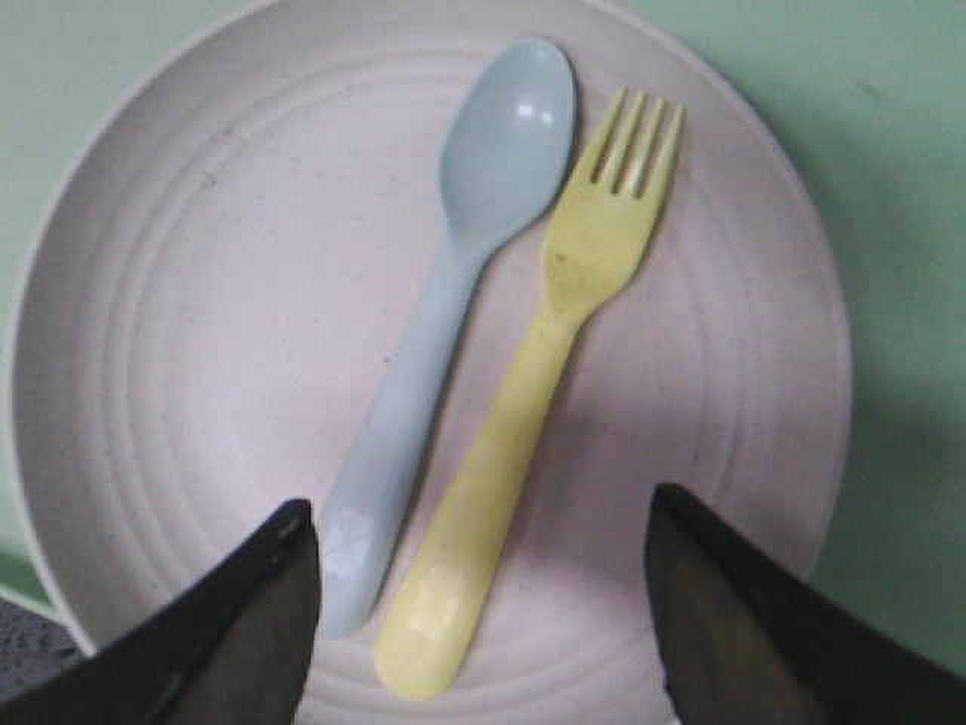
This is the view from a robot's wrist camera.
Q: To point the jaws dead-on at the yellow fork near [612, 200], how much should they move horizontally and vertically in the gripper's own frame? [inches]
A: 1.2 to the right, then 1.6 up
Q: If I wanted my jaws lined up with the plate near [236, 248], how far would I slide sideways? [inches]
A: 2.7 to the left
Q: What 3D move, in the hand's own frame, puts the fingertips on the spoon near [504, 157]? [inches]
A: 0.1 to the right, then 1.9 up, then 3.9 forward
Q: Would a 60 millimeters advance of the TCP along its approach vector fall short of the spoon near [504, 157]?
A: yes
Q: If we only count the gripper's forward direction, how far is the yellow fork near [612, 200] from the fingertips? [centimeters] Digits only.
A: 9.0
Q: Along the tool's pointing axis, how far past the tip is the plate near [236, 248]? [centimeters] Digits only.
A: 10.0
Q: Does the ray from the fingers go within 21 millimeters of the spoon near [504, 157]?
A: no
